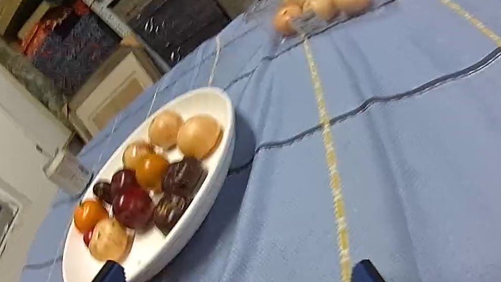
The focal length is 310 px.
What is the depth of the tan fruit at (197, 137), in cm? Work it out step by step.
Real size ~ 4.6 cm
Opposite edges: (182, 153), (216, 119)
Size in the image = sqrt((216 - 182)**2 + (153 - 119)**2) = 48 px
Depth = focal length * real size / size in the image = 310 * 4.6 / 48 = 29.7 cm
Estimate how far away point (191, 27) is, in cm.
127.6
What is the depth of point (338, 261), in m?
0.16
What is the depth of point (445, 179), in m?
0.14
